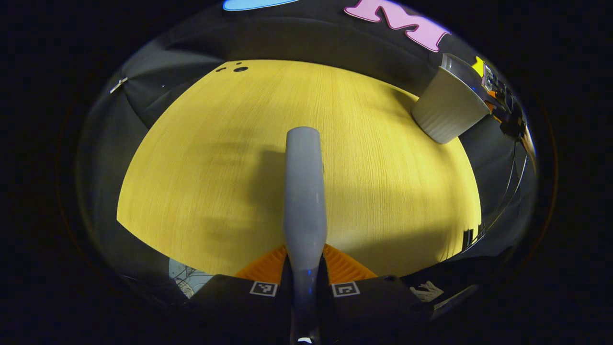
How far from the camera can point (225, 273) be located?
12.8 cm

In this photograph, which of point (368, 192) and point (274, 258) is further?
point (368, 192)

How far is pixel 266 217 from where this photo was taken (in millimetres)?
169

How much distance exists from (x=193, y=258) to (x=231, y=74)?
0.495m

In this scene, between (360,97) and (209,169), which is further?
(360,97)

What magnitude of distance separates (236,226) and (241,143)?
13.6 centimetres

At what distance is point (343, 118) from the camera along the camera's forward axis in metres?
0.264

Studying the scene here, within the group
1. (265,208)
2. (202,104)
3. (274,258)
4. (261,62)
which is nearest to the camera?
(274,258)

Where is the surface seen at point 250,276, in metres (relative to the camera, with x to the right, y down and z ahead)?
(-0.037, 0.077, 0.078)

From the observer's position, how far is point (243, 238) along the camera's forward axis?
15.4cm

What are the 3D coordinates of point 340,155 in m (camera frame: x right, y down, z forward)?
(0.051, -0.034, 0.224)

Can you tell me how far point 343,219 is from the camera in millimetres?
181

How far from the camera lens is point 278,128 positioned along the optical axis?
0.760ft

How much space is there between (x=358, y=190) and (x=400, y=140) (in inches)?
6.59

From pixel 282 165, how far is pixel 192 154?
5.99 inches

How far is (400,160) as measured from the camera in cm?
23.8

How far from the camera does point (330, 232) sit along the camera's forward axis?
0.566ft
